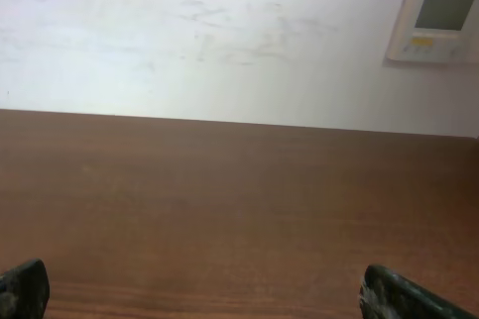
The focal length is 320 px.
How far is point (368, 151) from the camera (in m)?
0.566
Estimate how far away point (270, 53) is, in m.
0.567
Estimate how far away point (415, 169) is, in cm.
51.7
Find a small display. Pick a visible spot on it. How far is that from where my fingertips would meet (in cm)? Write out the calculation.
Where the fingertips would meet: pixel (206, 283), depth ~ 9.5 cm
Small display: pixel (453, 24), depth ~ 53.7 cm
Forward = object depth - fingertip depth = 53.7 - 9.5 = 44.2 cm
Right of the fingertips ~ 41.4 cm
Down from the fingertips ~ -27.2 cm
Total distance = sqrt(forward**2 + right**2 + down**2) = sqrt(44.2**2 + 41.4**2 + (-27.2)**2) = 66.4 cm
